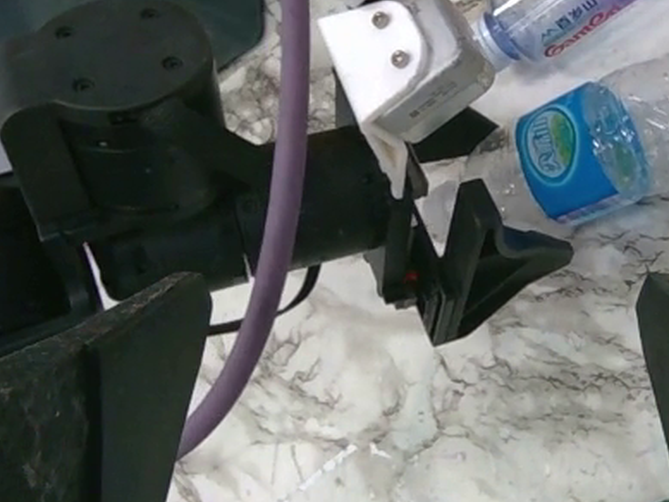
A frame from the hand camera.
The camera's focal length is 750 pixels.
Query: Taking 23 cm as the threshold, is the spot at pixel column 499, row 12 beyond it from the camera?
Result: Yes.
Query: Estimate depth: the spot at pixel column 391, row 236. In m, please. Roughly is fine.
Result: Roughly 0.31 m from the viewpoint.
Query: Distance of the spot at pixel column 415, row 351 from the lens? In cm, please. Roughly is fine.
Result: Its depth is about 47 cm.
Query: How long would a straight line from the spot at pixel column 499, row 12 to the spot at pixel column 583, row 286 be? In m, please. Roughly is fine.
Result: They're about 0.15 m apart.
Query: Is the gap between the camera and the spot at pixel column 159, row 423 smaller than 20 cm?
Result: Yes.
